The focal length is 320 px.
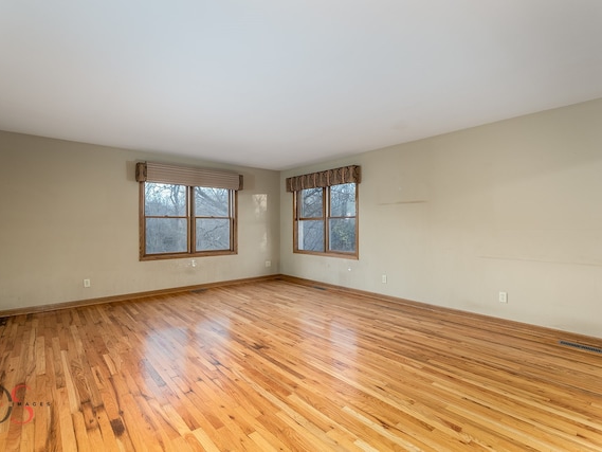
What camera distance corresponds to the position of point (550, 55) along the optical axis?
2385 millimetres

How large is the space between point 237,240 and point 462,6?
17.6ft

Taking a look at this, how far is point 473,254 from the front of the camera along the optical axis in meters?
4.12

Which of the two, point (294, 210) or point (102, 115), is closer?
point (102, 115)

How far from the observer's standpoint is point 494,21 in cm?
198

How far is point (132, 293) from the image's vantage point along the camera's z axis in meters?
5.16

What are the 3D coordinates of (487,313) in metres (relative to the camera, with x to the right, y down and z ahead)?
(2.31, 1.09, 3.98)

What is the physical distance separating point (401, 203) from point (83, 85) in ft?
13.6

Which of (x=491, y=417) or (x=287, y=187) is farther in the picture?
(x=287, y=187)

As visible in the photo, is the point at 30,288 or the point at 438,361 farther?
the point at 30,288

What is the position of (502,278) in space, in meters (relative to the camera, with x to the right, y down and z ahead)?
(2.42, 0.64, 3.88)

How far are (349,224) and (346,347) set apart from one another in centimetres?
298

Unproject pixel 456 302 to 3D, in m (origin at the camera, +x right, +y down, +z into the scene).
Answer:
(2.07, 1.02, 4.28)

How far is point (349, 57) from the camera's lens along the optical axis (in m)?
2.39

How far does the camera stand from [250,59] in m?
2.40

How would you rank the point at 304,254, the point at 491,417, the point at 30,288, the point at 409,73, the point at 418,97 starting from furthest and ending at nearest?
the point at 304,254
the point at 30,288
the point at 418,97
the point at 409,73
the point at 491,417

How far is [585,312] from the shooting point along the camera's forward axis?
3.29m

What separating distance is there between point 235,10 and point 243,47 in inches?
15.1

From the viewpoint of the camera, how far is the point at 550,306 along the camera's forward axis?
11.5 ft

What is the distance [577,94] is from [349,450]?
3719 mm

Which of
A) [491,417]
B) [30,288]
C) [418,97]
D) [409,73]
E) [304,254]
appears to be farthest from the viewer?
[304,254]

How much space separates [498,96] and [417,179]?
1684 mm

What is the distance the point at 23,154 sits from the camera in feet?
14.1
